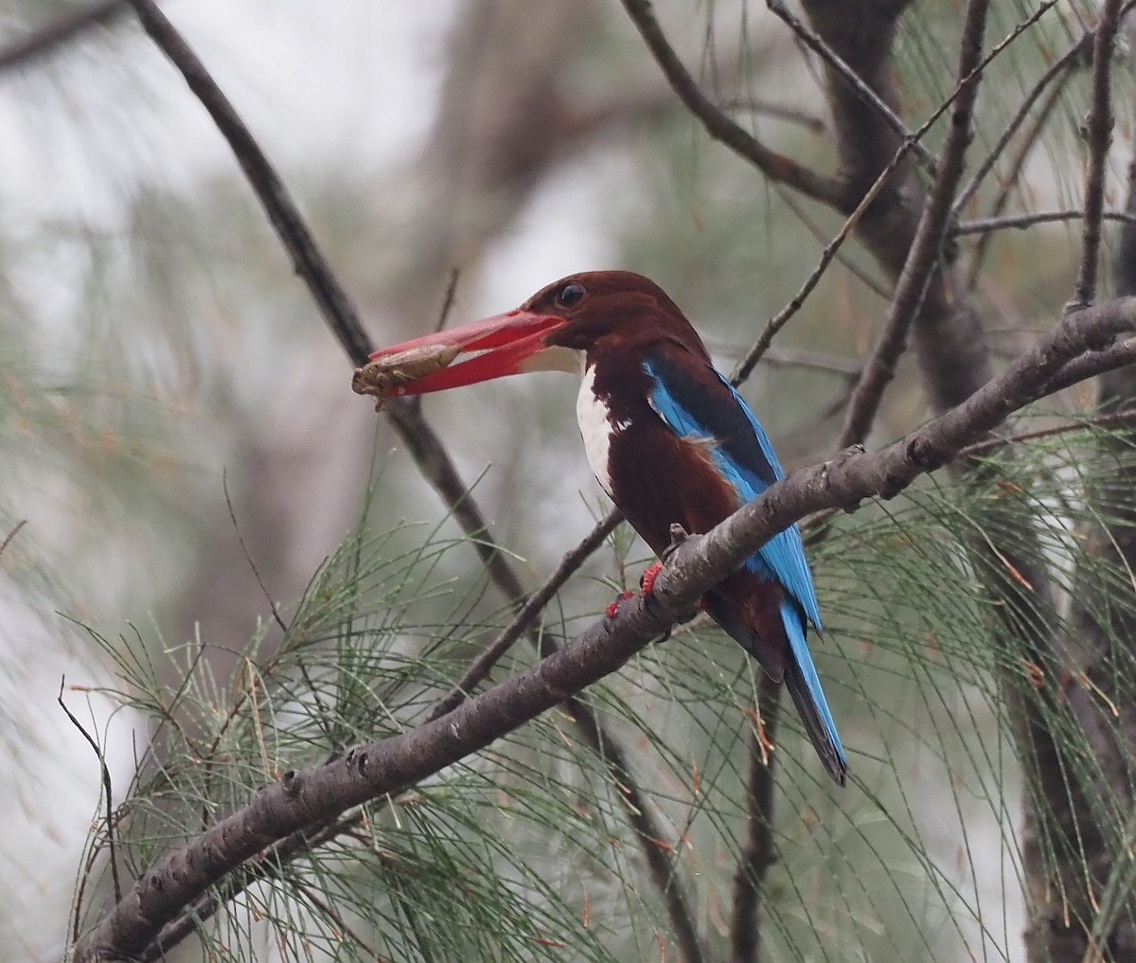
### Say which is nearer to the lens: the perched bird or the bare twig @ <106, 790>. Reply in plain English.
Pretty sure it's the bare twig.

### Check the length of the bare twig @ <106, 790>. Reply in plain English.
My estimate is 63 millimeters.

